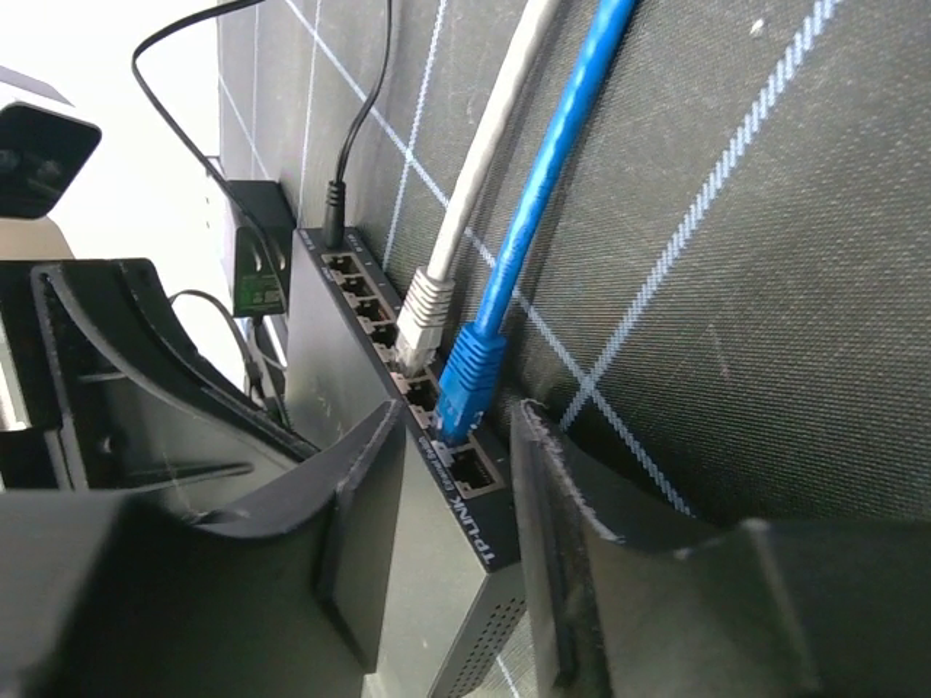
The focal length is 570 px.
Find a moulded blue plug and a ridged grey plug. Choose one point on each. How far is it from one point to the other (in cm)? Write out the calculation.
Moulded blue plug: at (469, 381), depth ≈ 14.8 cm
Ridged grey plug: at (426, 313), depth ≈ 16.1 cm
Offset in the image plane ≈ 2.2 cm
Depth offset = 16.1 - 14.8 = 1.3 cm
Distance = √(offset in the image plane² + depth offset²) = √(2.2² + 1.3²) = 2.6 cm
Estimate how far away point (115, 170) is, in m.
0.51
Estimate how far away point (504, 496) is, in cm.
14.8
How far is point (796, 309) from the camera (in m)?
0.09
